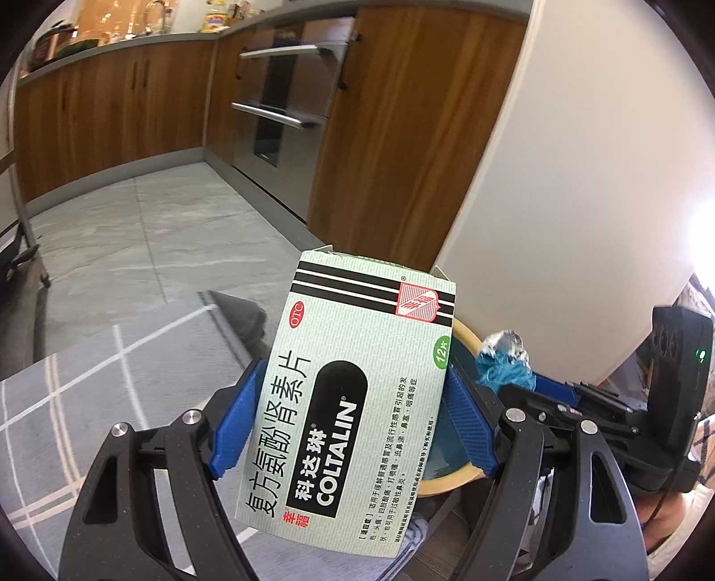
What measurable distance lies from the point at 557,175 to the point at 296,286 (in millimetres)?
301

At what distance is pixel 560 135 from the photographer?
0.651 feet

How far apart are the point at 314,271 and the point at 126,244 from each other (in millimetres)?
947

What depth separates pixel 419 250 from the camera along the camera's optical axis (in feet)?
1.724

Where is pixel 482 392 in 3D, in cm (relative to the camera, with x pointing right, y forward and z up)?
(4.5, 8.4, -3.5)

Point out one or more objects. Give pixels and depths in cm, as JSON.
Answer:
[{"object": "grey tiled floor", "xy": [134, 233], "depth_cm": 73.1}, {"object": "pale green medicine box", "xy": [358, 402], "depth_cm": 9.7}]

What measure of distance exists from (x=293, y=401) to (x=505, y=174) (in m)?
0.322

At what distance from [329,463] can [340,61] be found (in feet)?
2.340

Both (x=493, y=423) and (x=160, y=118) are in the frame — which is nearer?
(x=493, y=423)

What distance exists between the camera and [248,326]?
42.2 centimetres

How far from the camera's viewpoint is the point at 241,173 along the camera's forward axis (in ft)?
3.270

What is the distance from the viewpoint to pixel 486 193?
295 mm

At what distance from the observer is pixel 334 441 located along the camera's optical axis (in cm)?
9.2

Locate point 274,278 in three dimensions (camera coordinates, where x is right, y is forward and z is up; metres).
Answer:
(-0.218, 0.738, 0.040)

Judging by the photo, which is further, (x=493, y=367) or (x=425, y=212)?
(x=425, y=212)

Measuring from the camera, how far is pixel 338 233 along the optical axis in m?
0.684

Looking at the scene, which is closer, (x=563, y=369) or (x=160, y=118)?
(x=563, y=369)

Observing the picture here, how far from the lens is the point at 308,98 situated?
1.917ft
